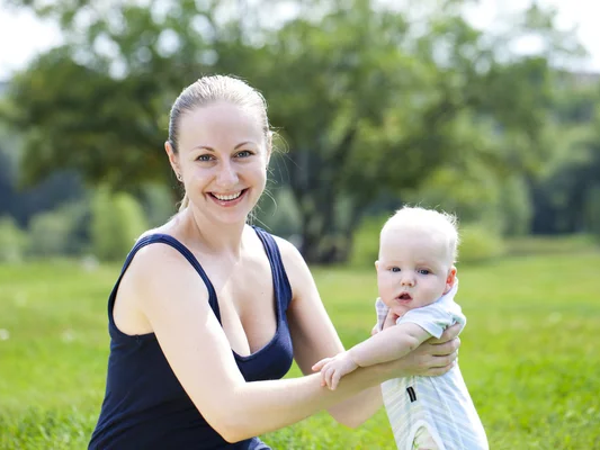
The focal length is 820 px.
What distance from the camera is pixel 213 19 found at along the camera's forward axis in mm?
24356

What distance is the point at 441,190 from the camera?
103 feet

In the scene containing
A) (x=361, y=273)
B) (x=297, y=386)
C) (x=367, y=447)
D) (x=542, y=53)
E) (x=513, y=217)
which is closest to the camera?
(x=297, y=386)

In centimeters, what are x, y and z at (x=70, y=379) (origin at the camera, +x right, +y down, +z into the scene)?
(-177, 120, 632)

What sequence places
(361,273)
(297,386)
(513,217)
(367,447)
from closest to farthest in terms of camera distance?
(297,386) < (367,447) < (361,273) < (513,217)

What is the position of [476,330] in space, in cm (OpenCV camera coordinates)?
(196, 117, 915)

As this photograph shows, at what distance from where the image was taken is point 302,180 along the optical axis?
97.0ft

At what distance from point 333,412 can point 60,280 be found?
1698cm

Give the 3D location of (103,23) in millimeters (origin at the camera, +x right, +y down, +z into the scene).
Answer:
(-5542, -5684, 23048)

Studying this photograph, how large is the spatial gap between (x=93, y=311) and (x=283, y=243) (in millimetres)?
9079

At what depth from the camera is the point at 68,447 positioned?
3832 mm

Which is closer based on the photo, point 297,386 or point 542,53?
point 297,386

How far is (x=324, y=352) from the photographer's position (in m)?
3.03

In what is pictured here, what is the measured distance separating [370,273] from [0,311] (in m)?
11.2

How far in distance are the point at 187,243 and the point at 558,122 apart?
64424mm

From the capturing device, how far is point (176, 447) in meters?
2.61

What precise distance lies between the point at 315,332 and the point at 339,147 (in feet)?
85.8

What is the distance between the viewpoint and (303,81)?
80.7 feet

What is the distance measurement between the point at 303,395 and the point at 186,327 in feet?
1.27

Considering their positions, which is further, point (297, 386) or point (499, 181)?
point (499, 181)

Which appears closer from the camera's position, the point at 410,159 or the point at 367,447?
the point at 367,447

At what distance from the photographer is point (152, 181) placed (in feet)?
92.4

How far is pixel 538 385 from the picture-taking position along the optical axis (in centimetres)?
553
